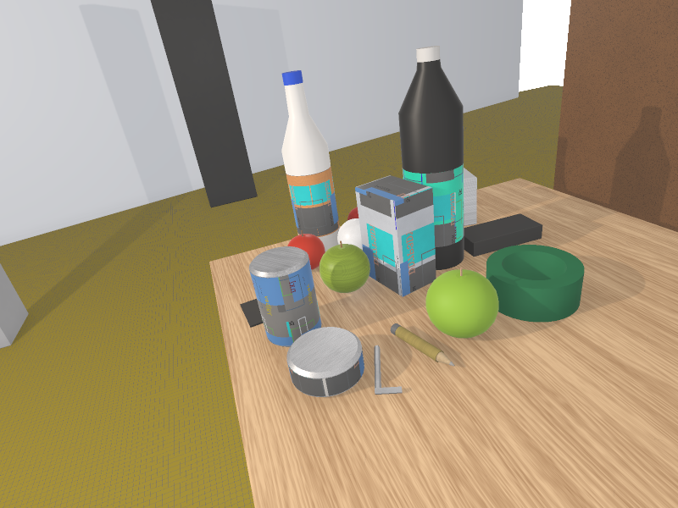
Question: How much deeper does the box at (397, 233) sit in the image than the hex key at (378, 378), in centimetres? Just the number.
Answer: 9.7

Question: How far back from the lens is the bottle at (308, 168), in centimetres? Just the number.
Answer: 68.2

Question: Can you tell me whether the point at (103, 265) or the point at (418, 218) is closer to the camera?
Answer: point at (418, 218)

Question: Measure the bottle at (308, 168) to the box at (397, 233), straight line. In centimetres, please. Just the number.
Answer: 20.2

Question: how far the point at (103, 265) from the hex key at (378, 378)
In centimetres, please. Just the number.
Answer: 252.9

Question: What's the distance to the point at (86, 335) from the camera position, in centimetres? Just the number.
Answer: 189.8

